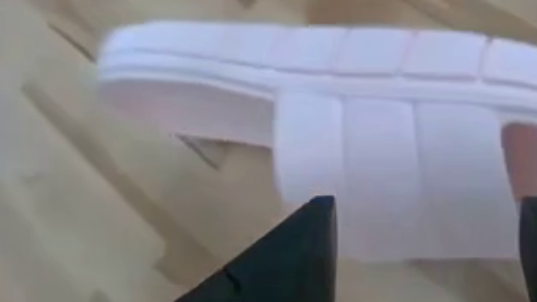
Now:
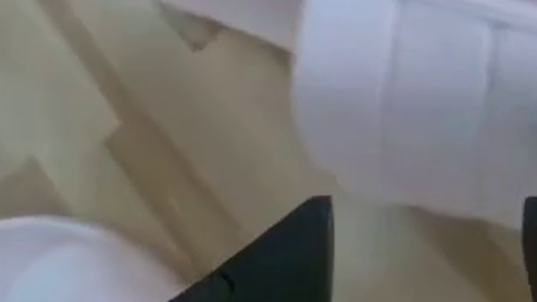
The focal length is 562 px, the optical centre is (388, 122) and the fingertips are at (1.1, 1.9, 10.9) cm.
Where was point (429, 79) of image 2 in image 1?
[375, 153]
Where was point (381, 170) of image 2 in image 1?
[364, 235]
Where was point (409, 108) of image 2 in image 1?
[365, 177]
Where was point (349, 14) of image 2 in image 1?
[307, 117]
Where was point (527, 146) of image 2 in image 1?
[460, 190]
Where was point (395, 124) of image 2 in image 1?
[359, 193]
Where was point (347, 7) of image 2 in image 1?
[305, 112]
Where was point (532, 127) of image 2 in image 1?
[459, 173]
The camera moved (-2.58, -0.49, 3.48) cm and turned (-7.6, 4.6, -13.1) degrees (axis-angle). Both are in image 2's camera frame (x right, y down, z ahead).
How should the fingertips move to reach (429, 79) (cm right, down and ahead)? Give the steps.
Same point in image 1: (375, 153)
Lens distortion: small
With the camera's turn undone = (375, 153) rotated by (7.6, -4.6, 13.1) degrees = (332, 70)
Shift in x = 332 − 429 = -97 px
Pixels from centre = 332 − 388 = -56 px
Depth = (focal length × move right − pixels from centre × move ahead) ÷ shift = (562 × (-2.58) − (-56) × 3.48) ÷ (-97) = (-1449.96 − (-194.88)) ÷ (-97) = -1255.08 ÷ (-97) = 12.9 cm
Right of the camera = (x − centre x) × depth ÷ focal length = (429 − 388) × 12.9 ÷ 562 = 0.9 cm
Down from the camera = (y − centre y) × depth ÷ focal length = (79 − 122) × 12.9 ÷ 562 = -1.0 cm
Offset = (right, down, depth) − fingertips = (0.9, -1.0, 12.9) − (1.1, 1.9, 10.9) = (-0.2, -2.9, 2.0) cm
Between the fingers? no
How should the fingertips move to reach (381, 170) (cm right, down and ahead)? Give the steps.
Same point in image 1: (364, 235)
Lens distortion: small
With the camera's turn undone = (364, 235) rotated by (7.6, -4.6, 13.1) degrees = (303, 147)
Shift in x = 303 − 381 = -78 px
Pixels from centre = 303 − 388 = -85 px
Depth = (focal length × move right − pixels from centre × move ahead) ÷ shift = (562 × (-2.58) − (-85) × 3.48) ÷ (-78) = (-1449.96 − (-295.8)) ÷ (-78) = -1154.16 ÷ (-78) = 14.8 cm
Right of the camera = (x − centre x) × depth ÷ focal length = (381 − 388) × 14.8 ÷ 562 = -0.2 cm
Down from the camera = (y − centre y) × depth ÷ focal length = (170 − 122) × 14.8 ÷ 562 = 1.3 cm
Offset = (right, down, depth) − fingertips = (-0.2, 1.3, 14.8) − (1.1, 1.9, 10.9) = (-1.3, -0.6, 3.9) cm
Between the fingers? no
